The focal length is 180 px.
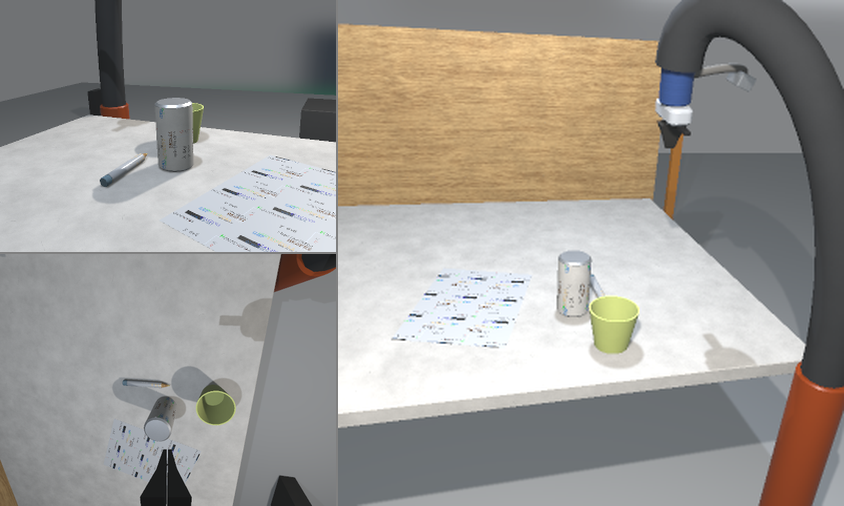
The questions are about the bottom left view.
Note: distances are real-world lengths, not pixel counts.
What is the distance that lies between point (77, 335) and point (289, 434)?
149.9 centimetres

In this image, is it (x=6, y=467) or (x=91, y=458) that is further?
(x=6, y=467)

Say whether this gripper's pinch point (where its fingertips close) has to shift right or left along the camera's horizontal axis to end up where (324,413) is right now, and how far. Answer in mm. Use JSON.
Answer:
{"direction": "right", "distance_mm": 1073}

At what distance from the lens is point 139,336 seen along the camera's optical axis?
1.523ft

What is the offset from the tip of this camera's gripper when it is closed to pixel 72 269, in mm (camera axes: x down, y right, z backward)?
(-334, -237, -301)

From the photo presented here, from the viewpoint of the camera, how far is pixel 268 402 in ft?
4.075

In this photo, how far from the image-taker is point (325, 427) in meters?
1.235

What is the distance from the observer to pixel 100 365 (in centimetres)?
51.1

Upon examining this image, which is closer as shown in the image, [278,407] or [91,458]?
[91,458]

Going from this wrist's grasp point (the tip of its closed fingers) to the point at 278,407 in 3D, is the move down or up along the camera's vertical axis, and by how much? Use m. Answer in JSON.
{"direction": "down", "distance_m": 0.134}

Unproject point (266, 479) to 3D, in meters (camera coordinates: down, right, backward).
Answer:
(0.827, 0.822, -1.458)

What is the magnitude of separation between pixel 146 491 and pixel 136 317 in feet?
1.402

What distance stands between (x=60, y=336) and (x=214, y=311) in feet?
1.413

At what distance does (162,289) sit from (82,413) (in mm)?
452

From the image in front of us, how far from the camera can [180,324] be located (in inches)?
17.23

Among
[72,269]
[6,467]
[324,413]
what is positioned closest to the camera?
[72,269]

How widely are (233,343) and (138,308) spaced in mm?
255

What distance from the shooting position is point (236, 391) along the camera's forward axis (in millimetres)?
471

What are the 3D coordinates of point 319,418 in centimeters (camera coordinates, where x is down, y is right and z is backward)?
(26.8, 105.4, -122.1)

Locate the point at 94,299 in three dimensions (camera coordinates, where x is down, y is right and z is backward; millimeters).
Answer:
(-207, -190, -452)

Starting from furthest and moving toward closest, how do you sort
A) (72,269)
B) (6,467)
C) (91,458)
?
(6,467), (91,458), (72,269)

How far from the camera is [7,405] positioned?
0.622m

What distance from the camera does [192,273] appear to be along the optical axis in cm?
39.7

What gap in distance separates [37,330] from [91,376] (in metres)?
0.200

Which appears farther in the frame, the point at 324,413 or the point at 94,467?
the point at 324,413

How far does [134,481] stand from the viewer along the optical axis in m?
0.645

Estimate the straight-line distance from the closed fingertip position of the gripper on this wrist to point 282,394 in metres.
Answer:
1.332
